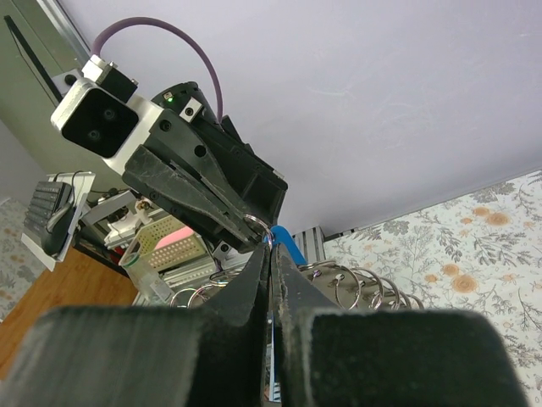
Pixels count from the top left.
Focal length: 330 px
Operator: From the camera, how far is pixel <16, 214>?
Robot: about 83.4 in
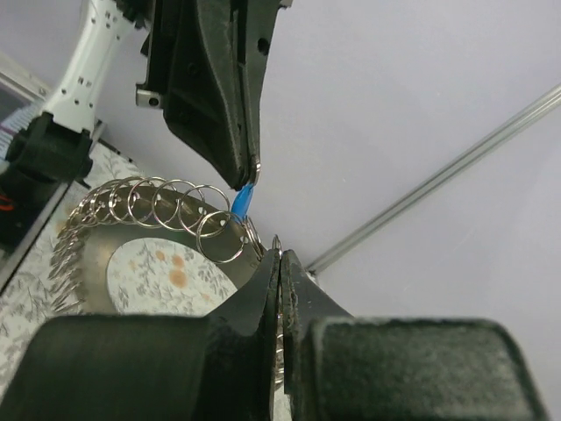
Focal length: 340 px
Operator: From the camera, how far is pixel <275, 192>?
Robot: about 36.8 in
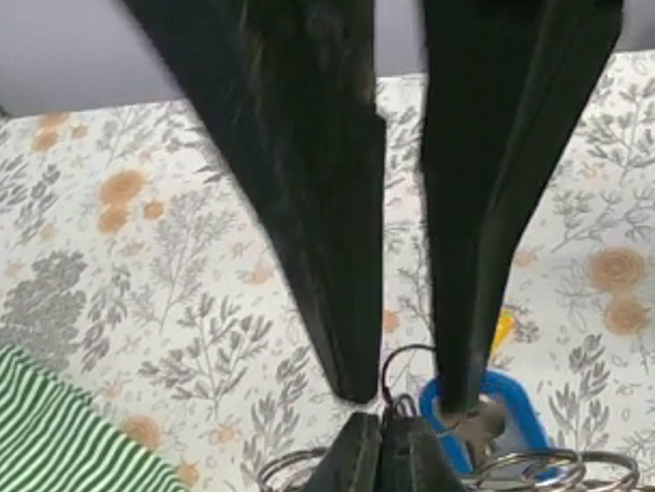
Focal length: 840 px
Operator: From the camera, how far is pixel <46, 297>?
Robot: about 28.3 in
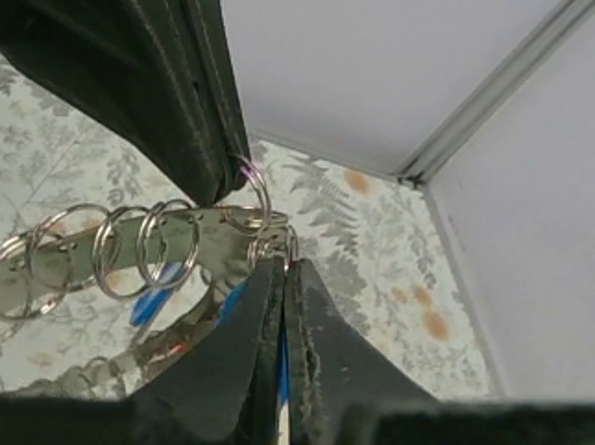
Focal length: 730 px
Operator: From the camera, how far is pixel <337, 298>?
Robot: about 31.1 in
